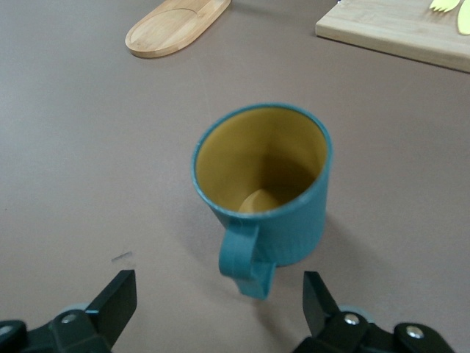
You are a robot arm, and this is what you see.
What's the approach-axis offset to the teal cup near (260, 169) from the fingertips, in centimeters? Don't use digits.
Seven centimetres

From the jaws, how far left or right is the teal cup, in centimeters? Don't use digits.
Right three centimetres

Would the jaws have to travel up or down in the wrist-cam image to be aimed directly at the handle?
Up

